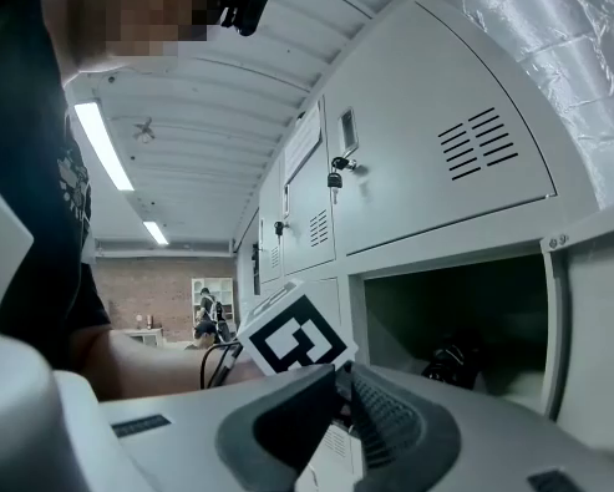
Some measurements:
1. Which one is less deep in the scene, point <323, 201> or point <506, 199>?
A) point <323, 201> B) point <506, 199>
B) point <506, 199>
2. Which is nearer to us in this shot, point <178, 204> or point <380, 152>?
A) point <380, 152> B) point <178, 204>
A) point <380, 152>
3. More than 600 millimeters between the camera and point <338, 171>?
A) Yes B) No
B) No
